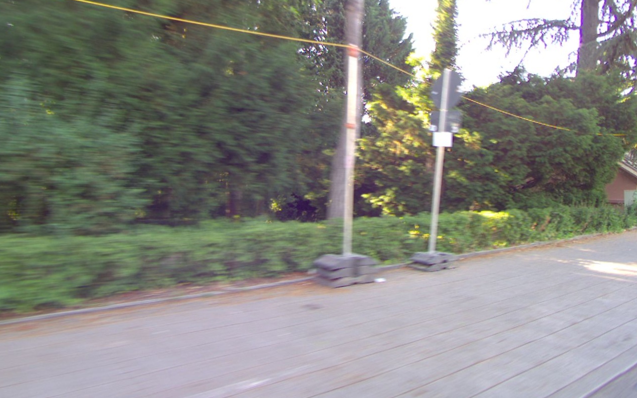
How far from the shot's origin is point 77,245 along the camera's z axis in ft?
15.6

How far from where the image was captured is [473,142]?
11600mm

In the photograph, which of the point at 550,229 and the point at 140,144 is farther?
the point at 550,229

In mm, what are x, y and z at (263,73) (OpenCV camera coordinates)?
(-817, -1794, 7259)

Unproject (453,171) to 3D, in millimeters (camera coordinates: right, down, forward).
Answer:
(3154, -611, 11684)

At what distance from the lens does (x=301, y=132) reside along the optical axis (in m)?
10.7

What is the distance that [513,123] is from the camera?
1112 cm

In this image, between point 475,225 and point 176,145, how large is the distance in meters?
5.90

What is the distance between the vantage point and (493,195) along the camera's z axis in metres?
12.2

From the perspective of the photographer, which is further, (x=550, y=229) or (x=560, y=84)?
(x=560, y=84)

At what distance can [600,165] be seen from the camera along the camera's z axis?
1365 cm

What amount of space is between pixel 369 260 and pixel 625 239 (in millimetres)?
7959

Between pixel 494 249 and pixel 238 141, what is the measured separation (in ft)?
17.2

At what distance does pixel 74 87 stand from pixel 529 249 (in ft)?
27.6

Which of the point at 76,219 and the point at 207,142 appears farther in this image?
the point at 207,142

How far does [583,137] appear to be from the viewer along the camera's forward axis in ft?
37.4

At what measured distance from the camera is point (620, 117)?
13.9m

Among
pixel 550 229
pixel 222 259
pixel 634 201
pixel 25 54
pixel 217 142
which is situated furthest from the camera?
pixel 634 201

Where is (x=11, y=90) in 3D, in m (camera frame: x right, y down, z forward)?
(-3.04, -1.04, 4.79)

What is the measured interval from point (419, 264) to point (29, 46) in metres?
5.85

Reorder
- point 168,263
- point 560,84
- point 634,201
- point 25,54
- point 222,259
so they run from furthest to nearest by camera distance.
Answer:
point 634,201
point 560,84
point 222,259
point 168,263
point 25,54

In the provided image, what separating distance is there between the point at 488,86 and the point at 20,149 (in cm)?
1046

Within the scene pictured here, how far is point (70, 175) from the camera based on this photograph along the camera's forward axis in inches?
214
